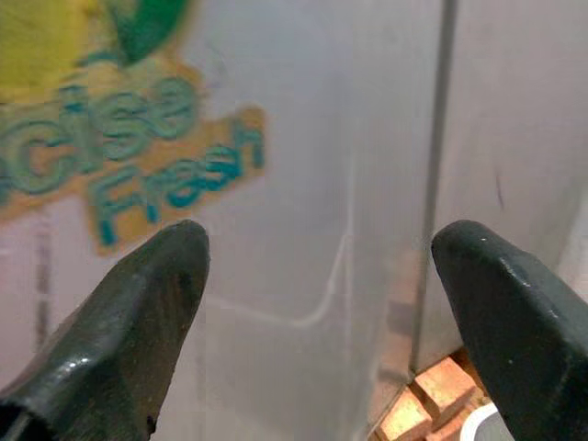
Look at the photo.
Going by depth from the camera, is the spot at pixel (185, 311) the nearer one relative to the spot at pixel (469, 118)?
Yes
What depth would a depth sensor at the camera report for the spot at pixel (434, 85) (mm)?
409
At what distance from the camera does the spot at pixel (157, 257) appear (mm)?
76
Given 40 mm, is the spot at pixel (194, 261) nearer the camera than that?
No
How far apart are the spot at pixel (434, 85) and the spot at pixel (465, 278) in real space, point to point (mm)?
377
Which one is less deep in the scene, the spot at pixel (446, 408) or the spot at pixel (465, 278)?
spot at pixel (465, 278)
Estimate, in the real 3D scene, the distance from the spot at pixel (194, 261) to the spot at pixel (185, 311). Answer in mm.
12
Give an estimate of the distance between the spot at pixel (157, 257) and the spot at pixel (469, 118). Answer in mm.
470
